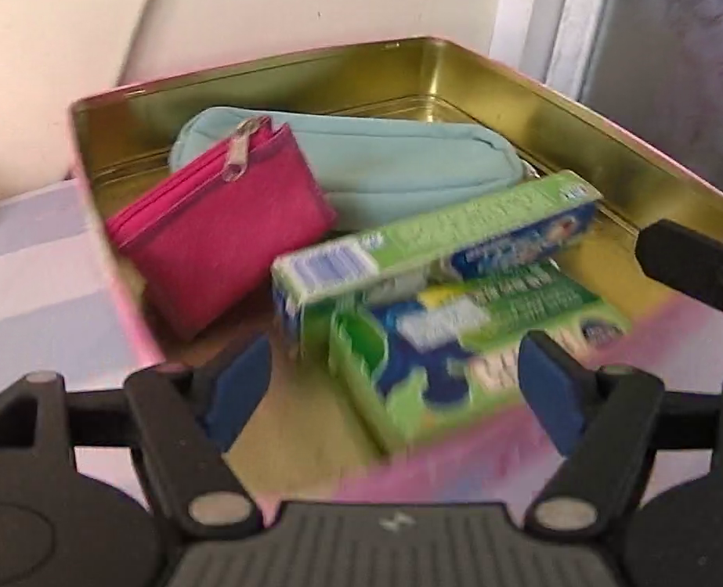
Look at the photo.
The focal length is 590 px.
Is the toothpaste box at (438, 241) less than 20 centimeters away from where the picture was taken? No.
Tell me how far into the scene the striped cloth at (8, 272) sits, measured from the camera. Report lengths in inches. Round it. 12 inches.
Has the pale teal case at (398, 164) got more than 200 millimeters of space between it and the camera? Yes.
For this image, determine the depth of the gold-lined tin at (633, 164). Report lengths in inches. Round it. 13 inches.
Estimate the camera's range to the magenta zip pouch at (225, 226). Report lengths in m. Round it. 0.25 meters.
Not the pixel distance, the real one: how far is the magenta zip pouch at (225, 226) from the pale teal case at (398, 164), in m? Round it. 0.13 meters.
